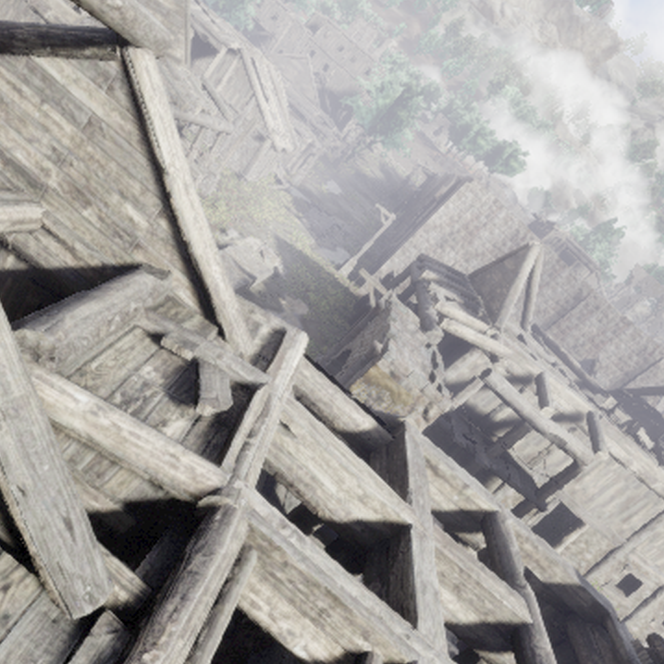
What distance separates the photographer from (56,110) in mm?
7712

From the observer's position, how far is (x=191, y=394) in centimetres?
631

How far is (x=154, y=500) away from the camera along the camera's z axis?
5.15 m

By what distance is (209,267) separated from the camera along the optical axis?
25.6 feet

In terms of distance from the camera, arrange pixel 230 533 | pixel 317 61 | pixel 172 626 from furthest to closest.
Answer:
pixel 317 61
pixel 230 533
pixel 172 626

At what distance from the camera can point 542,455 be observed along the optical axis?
23325 mm

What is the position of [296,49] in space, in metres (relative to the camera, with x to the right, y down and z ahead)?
(-4.89, -34.24, 74.20)

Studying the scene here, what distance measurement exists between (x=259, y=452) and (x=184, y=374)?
4.68 feet

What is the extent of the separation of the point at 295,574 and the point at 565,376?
23197mm

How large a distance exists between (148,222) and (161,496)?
165 inches

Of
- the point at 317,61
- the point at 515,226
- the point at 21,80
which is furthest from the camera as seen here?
the point at 317,61

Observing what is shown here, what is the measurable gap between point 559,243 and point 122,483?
71859 mm

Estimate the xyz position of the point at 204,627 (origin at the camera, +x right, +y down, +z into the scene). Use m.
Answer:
(-0.98, 2.24, 4.25)

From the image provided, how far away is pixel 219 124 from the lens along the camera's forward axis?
28217 mm

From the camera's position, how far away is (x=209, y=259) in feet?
25.7

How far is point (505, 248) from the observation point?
3697 cm

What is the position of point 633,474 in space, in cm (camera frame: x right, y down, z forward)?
(1084, 532, 2347)

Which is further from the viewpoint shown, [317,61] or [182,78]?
[317,61]

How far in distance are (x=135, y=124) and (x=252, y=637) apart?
7.15 meters

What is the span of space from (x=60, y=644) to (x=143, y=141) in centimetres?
625

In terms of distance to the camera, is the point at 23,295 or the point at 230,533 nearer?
the point at 230,533

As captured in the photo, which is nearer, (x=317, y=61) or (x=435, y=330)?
(x=435, y=330)

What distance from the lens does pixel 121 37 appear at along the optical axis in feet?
24.6
